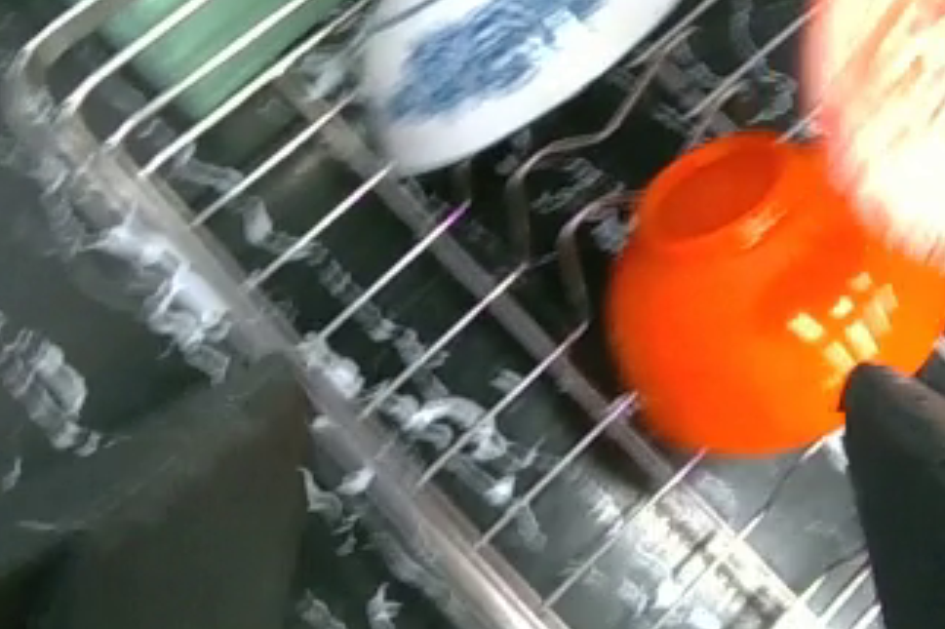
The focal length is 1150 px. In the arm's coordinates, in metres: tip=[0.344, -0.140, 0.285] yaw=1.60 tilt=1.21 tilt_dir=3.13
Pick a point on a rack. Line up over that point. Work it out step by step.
Rack: at (610, 563)
Going straight down, the gripper lands at: (496, 543)
Offset right in the image ~ 0.041 m
Offset up in the image ~ -0.006 m
Image right, in the arm's axes = (cos(yaw), sin(yaw)) = (cos(1.60), sin(1.60)) = (-0.029, 1.000)
Image up, in the arm's axes = (-sin(yaw), cos(yaw)) = (-1.000, -0.029)
Move = offset right * image right + offset up * image up = 0.041 * (-0.029, 1.000) + (-0.006) * (-1.000, -0.029) = (0.005, 0.041) m
Goal = tip + move = (0.344, -0.140) + (0.005, 0.041) = (0.349, -0.099) m
Length of the move = sqrt(0.005**2 + 0.041**2) = 0.041 m
Lined up to begin with (within 0.02 m)? 0.041 >= 0.02, so no
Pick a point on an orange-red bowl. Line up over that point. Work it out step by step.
Orange-red bowl: at (753, 291)
Going straight down, the gripper lands at: (496, 543)
Offset right in the image ~ 0.068 m
Offset up in the image ~ 0.063 m
Image right, in the arm's axes = (cos(yaw), sin(yaw)) = (cos(1.60), sin(1.60)) = (-0.029, 1.000)
Image up, in the arm's axes = (-sin(yaw), cos(yaw)) = (-1.000, -0.029)
Move = offset right * image right + offset up * image up = 0.068 * (-0.029, 1.000) + 0.063 * (-1.000, -0.029) = (-0.065, 0.066) m
Goal = tip + move = (0.344, -0.140) + (-0.065, 0.066) = (0.279, -0.074) m
Length of the move = sqrt((-0.065)**2 + 0.066**2) = 0.093 m
Lined up to begin with (within 0.02 m)? 0.093 >= 0.02, so no
